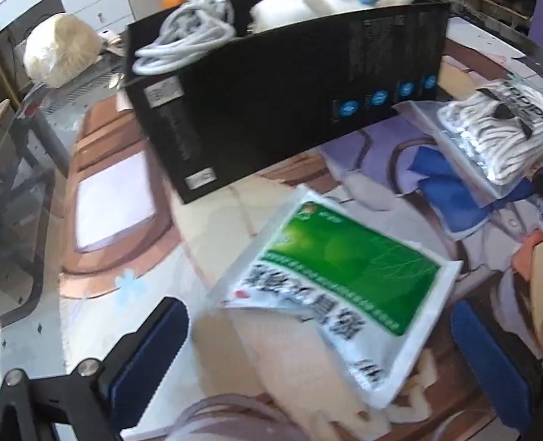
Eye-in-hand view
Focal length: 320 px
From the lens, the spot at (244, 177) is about 167 millimetres away.
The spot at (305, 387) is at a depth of 103 millimetres.
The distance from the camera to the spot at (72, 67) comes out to 330 millimetres.
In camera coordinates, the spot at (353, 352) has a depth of 97 millimetres.
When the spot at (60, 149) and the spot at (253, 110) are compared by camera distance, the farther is the spot at (60, 149).
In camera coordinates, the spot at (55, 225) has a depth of 827 millimetres.
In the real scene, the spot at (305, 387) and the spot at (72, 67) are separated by 453 millimetres, point to point.
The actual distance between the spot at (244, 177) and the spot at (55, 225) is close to 949 millimetres.
